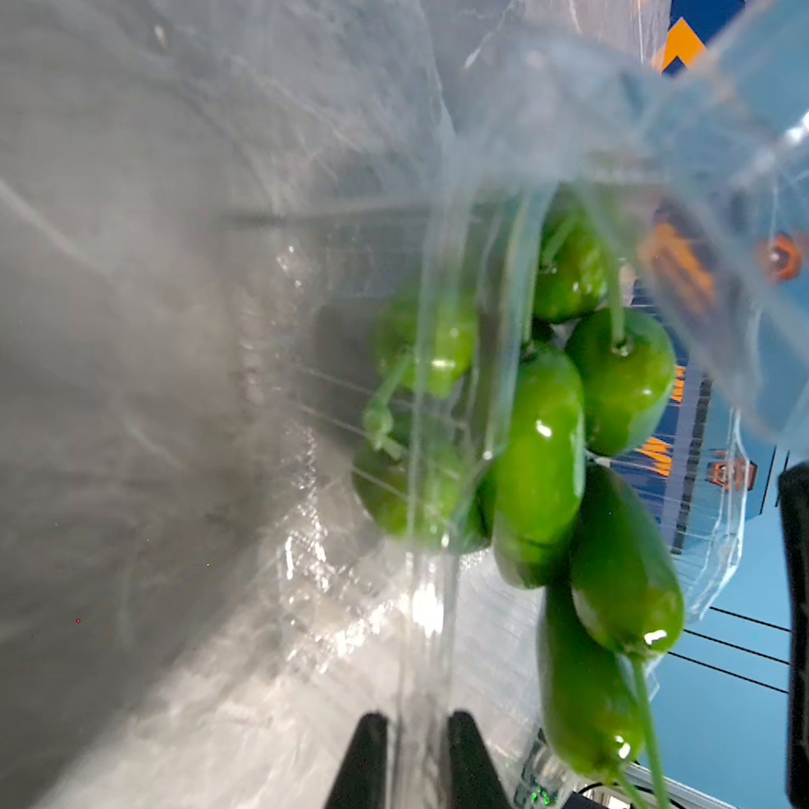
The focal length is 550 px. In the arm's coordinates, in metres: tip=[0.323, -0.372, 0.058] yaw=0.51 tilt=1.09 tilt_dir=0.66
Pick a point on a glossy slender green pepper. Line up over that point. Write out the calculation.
Glossy slender green pepper: pixel (532, 487)
Going straight down, the gripper lands at: (246, 662)
Error right in the image ≈ 0.042 m
Error up in the image ≈ 0.029 m
Image right, in the arm's axes = (cos(yaw), sin(yaw)) = (cos(0.51), sin(0.51)) = (0.873, 0.488)
Image up, in the arm's axes = (-sin(yaw), cos(yaw)) = (-0.488, 0.873)
Move = error right · image right + error up · image up = 0.042 · (0.873, 0.488) + 0.029 · (-0.488, 0.873) = (0.023, 0.046) m
Target = tip + move = (0.323, -0.372) + (0.023, 0.046) = (0.346, -0.326) m
Length of the move = √(0.023² + 0.046²) = 0.051 m
Already lined up (within 0.02 m)? 0.051 ≥ 0.02, so no
